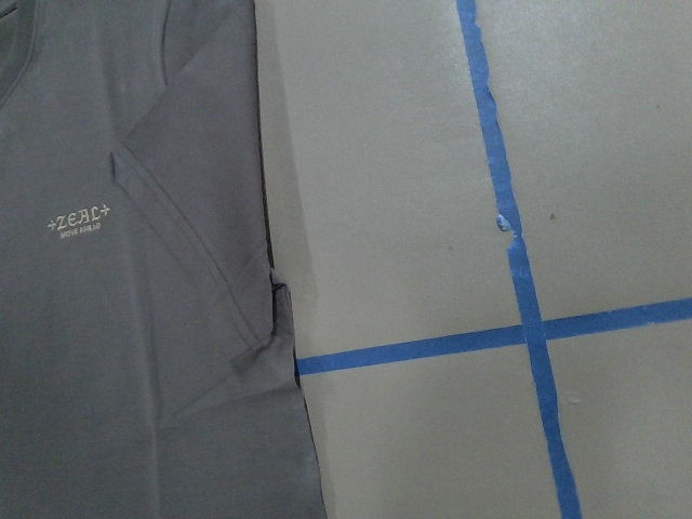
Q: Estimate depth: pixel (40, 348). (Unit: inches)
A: 13.8
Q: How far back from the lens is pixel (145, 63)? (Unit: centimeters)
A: 34.4
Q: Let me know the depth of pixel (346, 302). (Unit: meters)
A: 0.291
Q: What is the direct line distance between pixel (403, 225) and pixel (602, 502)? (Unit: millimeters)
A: 172
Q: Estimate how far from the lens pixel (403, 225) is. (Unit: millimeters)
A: 285
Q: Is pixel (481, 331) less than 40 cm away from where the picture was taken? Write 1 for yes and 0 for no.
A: 1
